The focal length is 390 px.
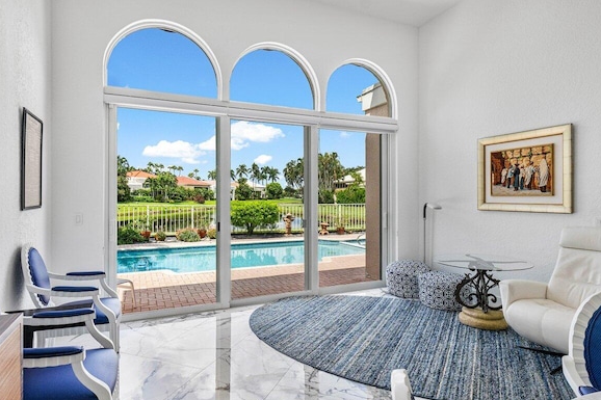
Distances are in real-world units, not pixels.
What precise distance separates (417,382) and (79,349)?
82.5 inches

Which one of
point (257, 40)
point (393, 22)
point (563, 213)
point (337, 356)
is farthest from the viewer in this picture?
point (393, 22)

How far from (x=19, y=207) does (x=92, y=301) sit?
2.68 ft

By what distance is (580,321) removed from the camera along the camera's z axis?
1.65 meters

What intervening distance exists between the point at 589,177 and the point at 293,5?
3704 mm

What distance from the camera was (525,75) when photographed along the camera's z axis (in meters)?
4.20

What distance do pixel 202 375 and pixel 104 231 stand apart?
194 centimetres

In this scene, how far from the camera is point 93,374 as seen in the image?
5.62 ft

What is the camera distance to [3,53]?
2293 millimetres

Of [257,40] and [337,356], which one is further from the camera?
[257,40]

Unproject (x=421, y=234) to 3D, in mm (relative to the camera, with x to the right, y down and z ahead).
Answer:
(1736, 494, 5569)

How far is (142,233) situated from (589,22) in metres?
4.84

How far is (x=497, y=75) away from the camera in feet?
14.8

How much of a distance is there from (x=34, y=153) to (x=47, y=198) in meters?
0.71

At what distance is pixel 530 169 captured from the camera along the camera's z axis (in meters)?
4.14

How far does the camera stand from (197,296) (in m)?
4.39

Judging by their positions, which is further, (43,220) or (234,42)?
(234,42)

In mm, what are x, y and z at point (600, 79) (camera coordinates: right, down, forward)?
(2717, -1092, 3550)

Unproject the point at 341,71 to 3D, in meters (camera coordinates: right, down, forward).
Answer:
(0.55, -1.74, 5.26)

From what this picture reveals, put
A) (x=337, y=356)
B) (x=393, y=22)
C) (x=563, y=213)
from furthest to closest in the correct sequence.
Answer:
1. (x=393, y=22)
2. (x=563, y=213)
3. (x=337, y=356)

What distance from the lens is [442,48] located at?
5.25m

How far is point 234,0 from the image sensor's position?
175 inches

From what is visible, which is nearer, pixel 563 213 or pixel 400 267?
pixel 563 213
